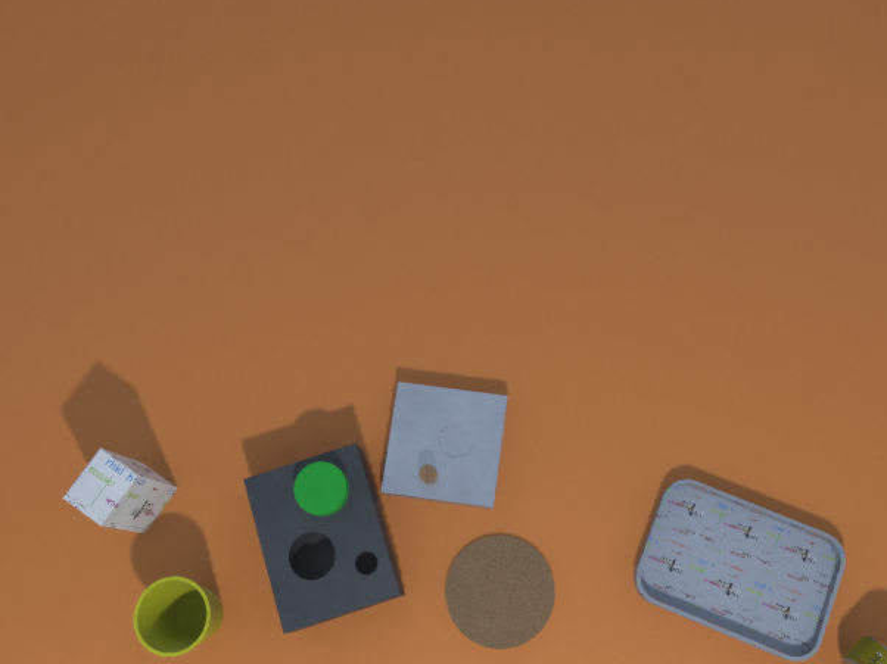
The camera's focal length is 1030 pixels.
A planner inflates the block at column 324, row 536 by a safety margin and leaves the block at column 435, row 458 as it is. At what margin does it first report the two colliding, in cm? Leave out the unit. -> 0.6
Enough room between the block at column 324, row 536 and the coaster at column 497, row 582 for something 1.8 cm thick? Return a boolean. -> True
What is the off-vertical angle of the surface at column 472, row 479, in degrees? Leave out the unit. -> 90
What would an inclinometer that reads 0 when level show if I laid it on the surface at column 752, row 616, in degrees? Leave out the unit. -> 0
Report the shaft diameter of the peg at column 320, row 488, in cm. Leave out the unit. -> 4.7
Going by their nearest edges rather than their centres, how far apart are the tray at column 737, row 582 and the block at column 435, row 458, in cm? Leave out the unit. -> 14.1
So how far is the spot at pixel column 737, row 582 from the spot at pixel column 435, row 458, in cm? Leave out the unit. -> 29.8
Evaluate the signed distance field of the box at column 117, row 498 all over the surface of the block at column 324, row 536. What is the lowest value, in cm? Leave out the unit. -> 7.5
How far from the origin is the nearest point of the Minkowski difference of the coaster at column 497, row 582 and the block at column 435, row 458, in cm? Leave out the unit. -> 2.4
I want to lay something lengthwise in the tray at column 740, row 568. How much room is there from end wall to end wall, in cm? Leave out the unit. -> 16.4
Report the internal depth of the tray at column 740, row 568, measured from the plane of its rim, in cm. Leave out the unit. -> 1.5
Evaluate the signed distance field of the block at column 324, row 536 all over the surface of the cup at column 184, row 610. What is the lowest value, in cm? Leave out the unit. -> 5.1
